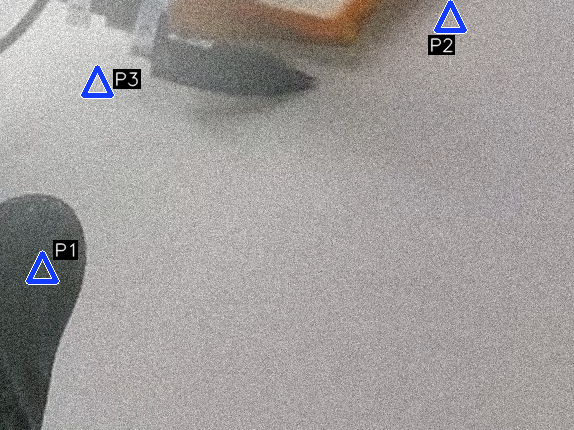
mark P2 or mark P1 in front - Mark P1.
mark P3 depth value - 40 centimeters.
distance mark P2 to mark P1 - 31 centimeters.
